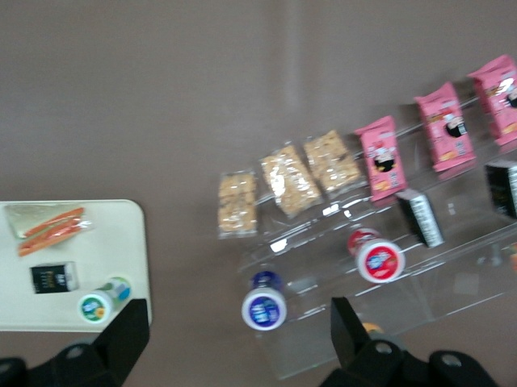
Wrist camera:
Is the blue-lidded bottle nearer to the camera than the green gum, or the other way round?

the blue-lidded bottle

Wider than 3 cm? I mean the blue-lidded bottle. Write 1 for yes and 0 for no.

1

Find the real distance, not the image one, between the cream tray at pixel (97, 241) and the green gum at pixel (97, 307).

13.1 cm

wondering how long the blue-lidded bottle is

8.8 cm

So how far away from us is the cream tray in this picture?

59.5 cm

